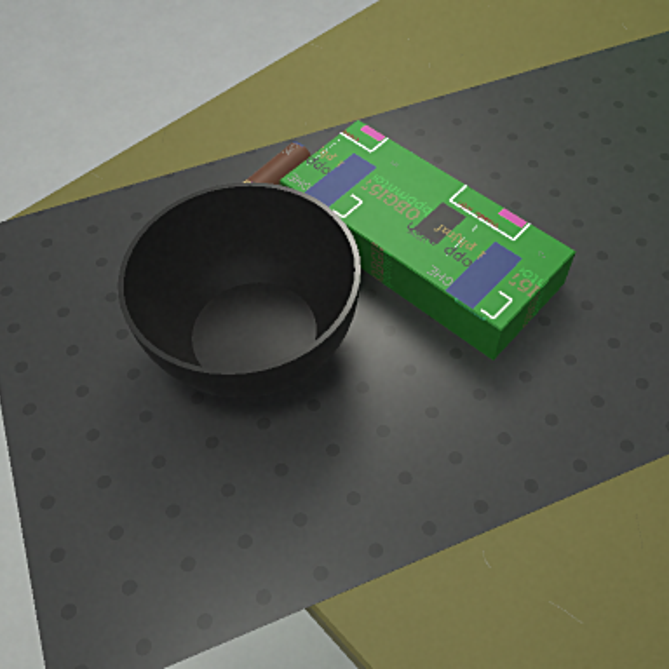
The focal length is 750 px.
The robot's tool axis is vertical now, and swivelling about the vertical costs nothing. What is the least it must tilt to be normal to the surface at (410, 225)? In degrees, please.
0
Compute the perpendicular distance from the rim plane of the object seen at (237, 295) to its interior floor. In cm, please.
5.8
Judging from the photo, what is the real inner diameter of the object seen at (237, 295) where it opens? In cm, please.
11.7
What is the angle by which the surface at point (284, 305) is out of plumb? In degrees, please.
90
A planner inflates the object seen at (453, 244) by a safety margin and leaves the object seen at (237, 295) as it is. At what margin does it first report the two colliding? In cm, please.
2.0
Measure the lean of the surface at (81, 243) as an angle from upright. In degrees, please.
90
